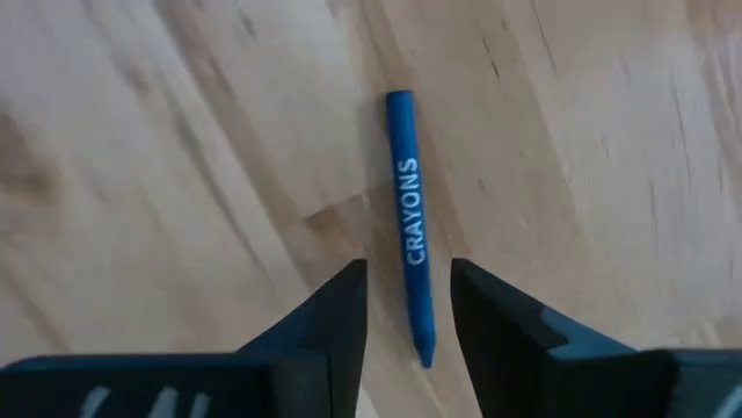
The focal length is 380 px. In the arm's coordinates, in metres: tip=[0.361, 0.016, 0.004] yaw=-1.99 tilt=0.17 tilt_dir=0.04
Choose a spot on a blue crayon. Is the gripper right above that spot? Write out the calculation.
Blue crayon: at (408, 258)
Going straight down, the gripper lands at: (415, 267)
Error right in the image: about -0.002 m
Error up in the image: about 0.002 m
Image right, in the arm's axes = (cos(yaw), sin(yaw)) = (cos(-1.99), sin(-1.99)) = (-0.407, -0.913)
Image up, in the arm's axes = (-sin(yaw), cos(yaw)) = (0.913, -0.407)
Move = error right * image right + error up * image up = -0.002 * (-0.407, -0.913) + 0.002 * (0.913, -0.407) = (0.003, 0.001) m
New position = tip + move = (0.361, 0.016) + (0.003, 0.001) = (0.364, 0.017) m
Length of the move = sqrt(0.003^2 + 0.001^2) = 0.003 m
Lined up (within 0.02 m)? 0.003 < 0.02, so yes
